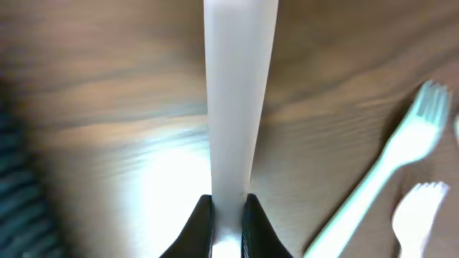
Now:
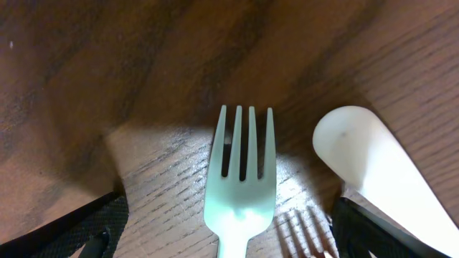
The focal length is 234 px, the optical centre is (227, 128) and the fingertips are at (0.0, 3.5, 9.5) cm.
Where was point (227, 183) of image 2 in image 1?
[421, 119]
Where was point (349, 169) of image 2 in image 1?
out of view
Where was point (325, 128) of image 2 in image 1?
out of view
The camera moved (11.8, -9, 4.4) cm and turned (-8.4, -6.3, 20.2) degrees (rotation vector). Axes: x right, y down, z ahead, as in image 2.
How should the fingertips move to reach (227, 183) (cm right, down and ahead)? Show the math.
In image 1: (421, 119)
Lens distortion: small
With the camera's turn undone = (421, 119) rotated by (8.4, 6.3, -20.2) degrees = (454, 0)
Disparity in x = 454 - 227 = 227 px
Pixels from centre = 454 - 227 = 227 px
Depth = (focal length × move right - pixels from centre × move ahead) / disparity = (234 × 11.8 - 227 × 4.4) / 227 = (2761.2 - 998.8) / 227 = 1762.4 / 227 = 7.8 cm
Right of the camera = (x - centre x) × depth / focal length = (227 - 227) × 7.8 / 234 = 0.0 cm
Down from the camera = (y - centre y) × depth / focal length = (183 - 128) × 7.8 / 234 = 1.8 cm
From the fingertips = (right, down, depth) - fingertips = (0.0, 1.8, 7.8) - (0.0, 3.5, 9.5) = (0.0, -1.7, -1.7) cm
Is that point where the fingertips would close? no
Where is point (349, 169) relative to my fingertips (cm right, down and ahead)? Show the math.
In image 1: out of view, so can't triangulate
Estimated depth ≈ 8.3 cm
Right of the camera = (x - centre x) × depth / focal length = (349 - 227) × 8.3 / 234 = 4.3 cm
Down from the camera = (y - centre y) × depth / focal length = (169 - 128) × 8.3 / 234 = 1.5 cm
From the fingertips = (right, down, depth) - fingertips = (4.3, 1.5, 8.3) - (0.0, 3.5, 9.5) = (4.3, -2.0, -1.2) cm
Is that point where the fingertips would close? no
